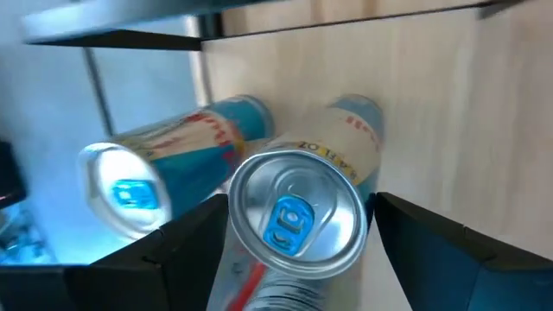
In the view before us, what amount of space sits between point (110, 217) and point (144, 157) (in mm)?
43

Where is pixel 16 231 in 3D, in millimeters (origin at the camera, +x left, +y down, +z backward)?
(2311, 647, -2451)

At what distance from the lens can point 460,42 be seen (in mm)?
171

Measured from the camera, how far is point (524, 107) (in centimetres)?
20.7

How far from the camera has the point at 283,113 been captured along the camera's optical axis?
0.23m

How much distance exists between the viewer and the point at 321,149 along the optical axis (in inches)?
3.93

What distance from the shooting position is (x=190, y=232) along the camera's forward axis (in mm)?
72

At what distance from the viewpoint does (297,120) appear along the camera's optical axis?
225 mm

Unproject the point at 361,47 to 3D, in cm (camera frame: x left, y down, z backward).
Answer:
(-5.7, -7.5, -19.1)

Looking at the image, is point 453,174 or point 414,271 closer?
point 414,271

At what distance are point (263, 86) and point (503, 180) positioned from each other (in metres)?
0.21

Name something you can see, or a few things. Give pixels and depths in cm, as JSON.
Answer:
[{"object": "silver can", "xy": [294, 216], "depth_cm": 10.2}]

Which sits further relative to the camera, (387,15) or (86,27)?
(387,15)

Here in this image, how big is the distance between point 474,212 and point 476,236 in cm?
21.6

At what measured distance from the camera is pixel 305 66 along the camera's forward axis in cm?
20.8

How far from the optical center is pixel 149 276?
0.05 meters

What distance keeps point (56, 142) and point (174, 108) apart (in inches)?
41.75

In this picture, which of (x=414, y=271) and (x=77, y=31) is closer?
(x=414, y=271)
